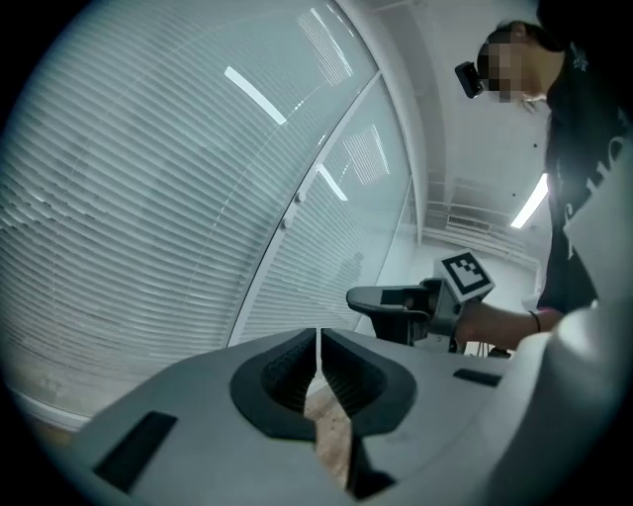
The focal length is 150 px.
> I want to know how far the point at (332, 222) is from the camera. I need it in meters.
0.690
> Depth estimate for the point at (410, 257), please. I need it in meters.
2.827
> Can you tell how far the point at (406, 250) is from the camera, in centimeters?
215.6
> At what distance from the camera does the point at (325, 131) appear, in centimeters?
51.4
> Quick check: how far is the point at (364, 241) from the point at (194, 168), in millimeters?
950
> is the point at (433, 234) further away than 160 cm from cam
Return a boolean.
True
